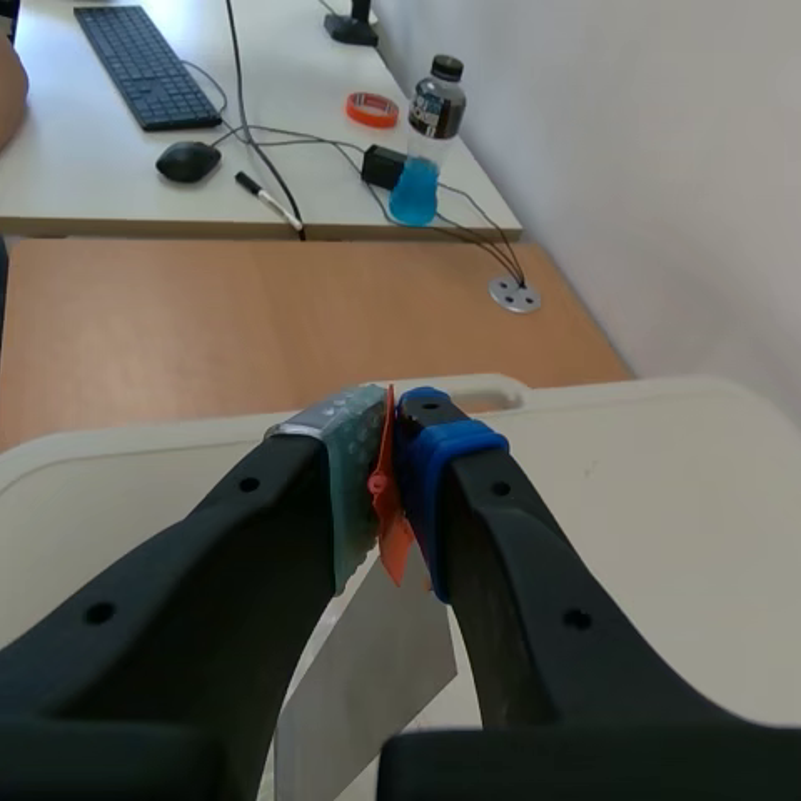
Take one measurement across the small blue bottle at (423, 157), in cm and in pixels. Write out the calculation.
True span ≈ 22.8 cm
Opposite edges: (406, 224), (451, 57)
Span in pixels = √((451 - 406)² + (224 - 57)²) = 173 px
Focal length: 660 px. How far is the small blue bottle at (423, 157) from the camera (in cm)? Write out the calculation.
Depth = focal length · true span / span in pixels = 660 · 22.8 / 173 = 87.0 cm
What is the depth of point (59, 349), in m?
0.635
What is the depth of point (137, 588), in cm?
6.7
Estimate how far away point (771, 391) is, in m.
0.675
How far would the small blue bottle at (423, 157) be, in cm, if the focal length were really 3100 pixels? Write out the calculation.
Depth = focal length · true span / span in pixels = 3100 · 22.8 / 173 = 408.6 cm
